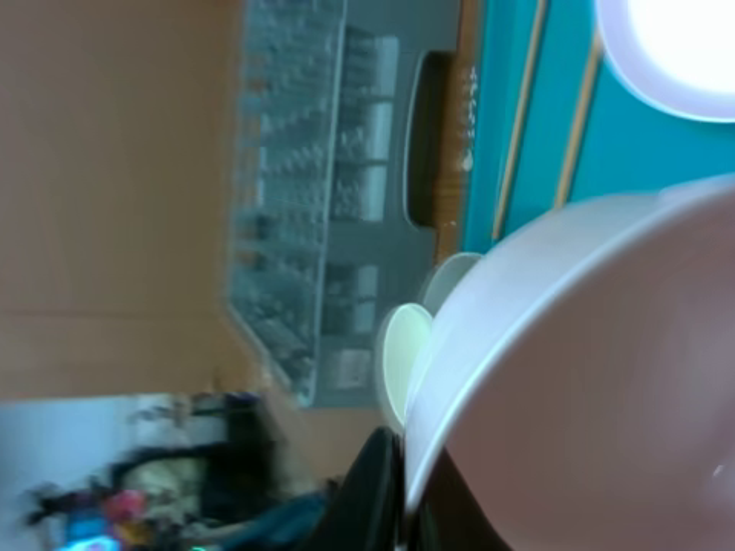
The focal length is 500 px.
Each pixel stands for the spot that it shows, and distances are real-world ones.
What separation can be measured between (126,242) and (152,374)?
0.766 feet

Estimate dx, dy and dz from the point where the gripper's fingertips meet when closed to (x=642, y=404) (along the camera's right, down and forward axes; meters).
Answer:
(0.069, 0.001, 0.036)

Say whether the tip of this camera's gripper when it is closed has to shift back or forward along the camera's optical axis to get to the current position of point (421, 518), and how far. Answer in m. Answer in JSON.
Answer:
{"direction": "back", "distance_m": 0.030}

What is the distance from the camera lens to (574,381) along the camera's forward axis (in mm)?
128

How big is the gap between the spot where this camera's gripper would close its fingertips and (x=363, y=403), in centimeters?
36.0

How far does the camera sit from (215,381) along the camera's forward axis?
3.099 feet

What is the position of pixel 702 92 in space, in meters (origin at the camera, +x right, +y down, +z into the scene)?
(0.151, -0.083, 0.212)

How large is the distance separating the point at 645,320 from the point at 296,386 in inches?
13.36

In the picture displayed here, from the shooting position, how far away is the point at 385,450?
3.24 inches

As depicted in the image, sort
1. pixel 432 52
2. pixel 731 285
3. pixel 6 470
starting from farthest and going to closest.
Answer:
pixel 6 470 > pixel 432 52 > pixel 731 285

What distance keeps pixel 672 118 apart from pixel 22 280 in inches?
35.59

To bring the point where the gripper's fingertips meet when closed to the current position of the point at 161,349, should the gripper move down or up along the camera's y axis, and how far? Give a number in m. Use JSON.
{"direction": "down", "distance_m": 0.096}

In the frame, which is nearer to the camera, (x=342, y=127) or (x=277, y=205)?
(x=342, y=127)

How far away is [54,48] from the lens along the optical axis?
80.3 cm

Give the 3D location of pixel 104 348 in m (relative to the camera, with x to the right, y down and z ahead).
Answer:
(-0.440, 0.122, 0.866)

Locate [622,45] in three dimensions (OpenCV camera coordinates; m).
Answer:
(0.132, -0.119, 0.246)

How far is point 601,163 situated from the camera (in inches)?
10.68

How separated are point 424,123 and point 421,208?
7.5 centimetres

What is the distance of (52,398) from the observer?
2.763 feet

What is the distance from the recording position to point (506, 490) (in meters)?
0.128

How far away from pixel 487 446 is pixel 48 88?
924mm

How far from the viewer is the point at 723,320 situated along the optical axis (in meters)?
0.120

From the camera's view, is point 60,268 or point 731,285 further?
point 60,268

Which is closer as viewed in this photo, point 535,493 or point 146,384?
point 535,493

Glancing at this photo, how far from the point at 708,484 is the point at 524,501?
0.162ft

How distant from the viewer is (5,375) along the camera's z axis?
2.673 ft

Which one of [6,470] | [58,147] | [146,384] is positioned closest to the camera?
[58,147]
